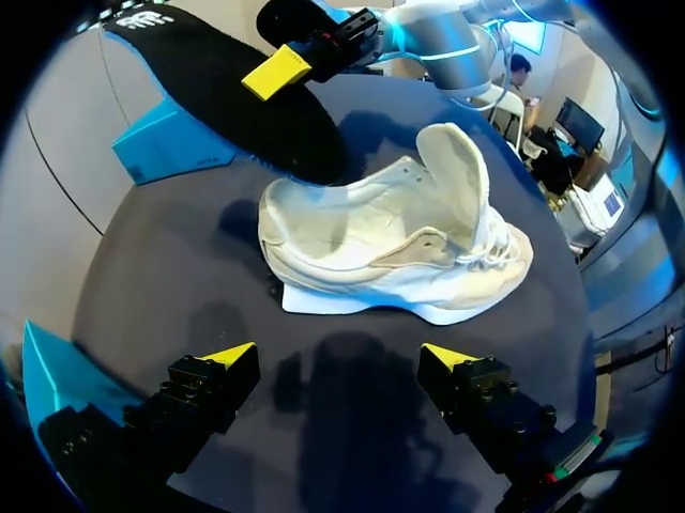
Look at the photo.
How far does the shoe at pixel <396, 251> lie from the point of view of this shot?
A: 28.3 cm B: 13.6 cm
B

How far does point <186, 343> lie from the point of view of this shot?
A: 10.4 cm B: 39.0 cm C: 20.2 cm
C

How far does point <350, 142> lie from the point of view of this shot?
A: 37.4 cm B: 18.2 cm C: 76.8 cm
A

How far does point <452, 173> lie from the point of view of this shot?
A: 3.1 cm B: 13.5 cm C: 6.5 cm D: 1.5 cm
B

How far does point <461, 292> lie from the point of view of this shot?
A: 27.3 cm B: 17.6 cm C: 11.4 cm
B

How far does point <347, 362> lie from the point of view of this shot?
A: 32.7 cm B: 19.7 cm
B

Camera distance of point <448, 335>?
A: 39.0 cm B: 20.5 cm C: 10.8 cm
B

